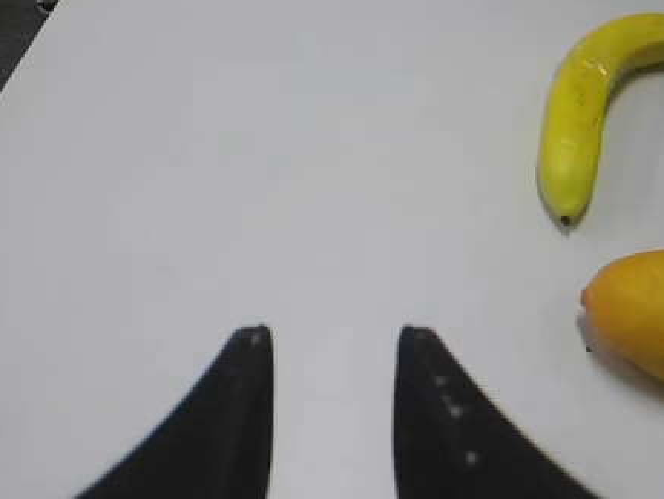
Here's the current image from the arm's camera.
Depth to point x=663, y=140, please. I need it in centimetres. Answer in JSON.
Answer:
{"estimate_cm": 41.5}
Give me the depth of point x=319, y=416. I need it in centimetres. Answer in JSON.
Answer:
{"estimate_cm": 33.8}
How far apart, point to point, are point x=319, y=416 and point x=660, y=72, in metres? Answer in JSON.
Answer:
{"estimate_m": 0.284}
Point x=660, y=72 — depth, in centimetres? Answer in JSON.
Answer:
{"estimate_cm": 44.1}
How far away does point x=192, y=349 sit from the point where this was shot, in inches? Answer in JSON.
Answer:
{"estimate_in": 14.1}
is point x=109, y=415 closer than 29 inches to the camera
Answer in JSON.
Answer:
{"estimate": true}
